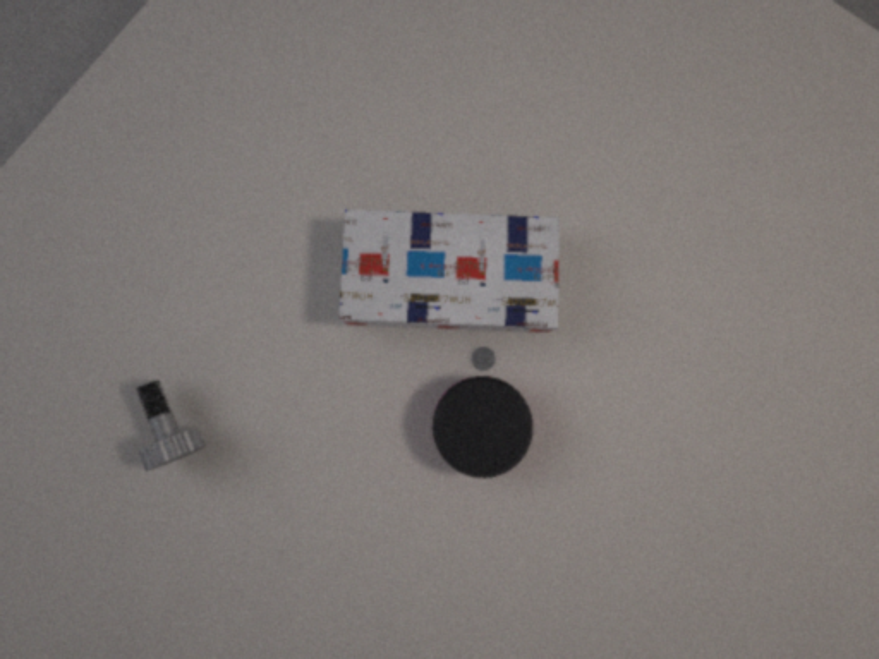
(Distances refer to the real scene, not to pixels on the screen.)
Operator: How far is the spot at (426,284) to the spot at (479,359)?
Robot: 88 mm
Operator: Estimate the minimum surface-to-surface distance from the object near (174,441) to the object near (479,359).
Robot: 243 mm
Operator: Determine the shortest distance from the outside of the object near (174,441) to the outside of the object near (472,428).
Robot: 195 mm
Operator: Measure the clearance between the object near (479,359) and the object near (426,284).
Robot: 15 mm
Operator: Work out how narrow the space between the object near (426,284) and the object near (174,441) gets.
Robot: 154 mm
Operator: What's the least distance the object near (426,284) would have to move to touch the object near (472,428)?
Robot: 42 mm
